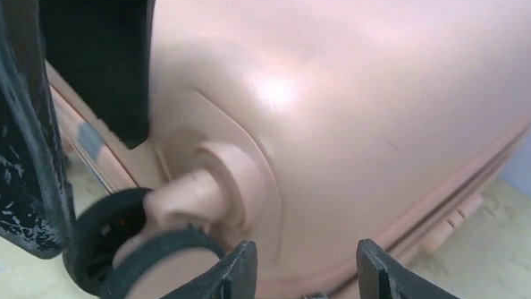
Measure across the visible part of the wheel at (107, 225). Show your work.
Real span: about 4.8 cm
Edge pixels: (72, 279), (133, 188)
Span in the image = sqrt((133 - 72)^2 + (279 - 188)^2) = 110 px
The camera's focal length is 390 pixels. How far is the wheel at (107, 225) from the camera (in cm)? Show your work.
Distance from the camera = focal length * real span / span in the image = 390 * 4.8 / 110 = 17.0 cm
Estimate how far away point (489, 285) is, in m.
0.389
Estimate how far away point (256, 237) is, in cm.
20.3
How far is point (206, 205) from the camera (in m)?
0.177
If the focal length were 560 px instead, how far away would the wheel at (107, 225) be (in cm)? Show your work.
Distance from the camera = focal length * real span / span in the image = 560 * 4.8 / 110 = 24.4 cm
